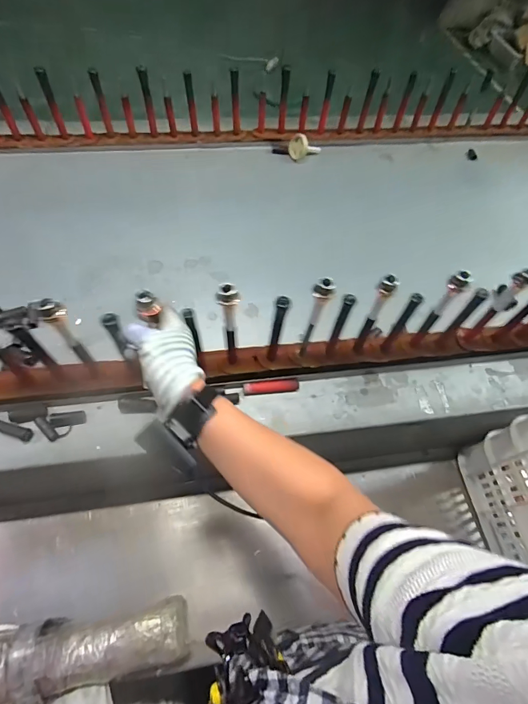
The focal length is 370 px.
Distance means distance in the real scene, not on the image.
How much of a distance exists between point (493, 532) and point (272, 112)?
3.508 feet

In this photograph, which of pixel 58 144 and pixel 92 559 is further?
pixel 58 144

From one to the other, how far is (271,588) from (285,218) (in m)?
0.942

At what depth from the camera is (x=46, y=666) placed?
20.20 inches

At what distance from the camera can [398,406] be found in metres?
0.621

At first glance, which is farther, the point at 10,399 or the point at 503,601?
the point at 10,399

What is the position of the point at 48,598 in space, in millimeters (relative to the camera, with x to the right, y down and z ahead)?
(-355, 406, 615)

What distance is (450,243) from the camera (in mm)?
1101

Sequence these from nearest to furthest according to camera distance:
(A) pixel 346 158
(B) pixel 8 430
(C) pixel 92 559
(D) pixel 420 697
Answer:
(D) pixel 420 697
(B) pixel 8 430
(C) pixel 92 559
(A) pixel 346 158

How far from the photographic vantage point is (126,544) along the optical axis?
66.1cm

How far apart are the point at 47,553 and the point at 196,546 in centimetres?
25.2

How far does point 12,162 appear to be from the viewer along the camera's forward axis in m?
0.893

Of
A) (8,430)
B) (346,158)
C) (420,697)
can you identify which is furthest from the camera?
(346,158)

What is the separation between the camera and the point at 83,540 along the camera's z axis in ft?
2.154

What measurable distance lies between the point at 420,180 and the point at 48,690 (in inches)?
51.64

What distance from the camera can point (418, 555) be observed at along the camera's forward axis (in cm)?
25.3

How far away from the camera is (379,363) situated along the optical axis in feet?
2.118

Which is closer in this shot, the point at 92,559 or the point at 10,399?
the point at 10,399

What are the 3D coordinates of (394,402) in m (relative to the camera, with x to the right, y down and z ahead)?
(0.217, 0.084, 0.624)

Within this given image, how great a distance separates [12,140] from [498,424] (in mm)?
1243

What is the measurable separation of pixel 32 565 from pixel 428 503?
2.358ft

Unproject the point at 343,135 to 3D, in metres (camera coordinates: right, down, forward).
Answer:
(0.221, -0.606, 1.044)

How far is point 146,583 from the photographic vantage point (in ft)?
2.107
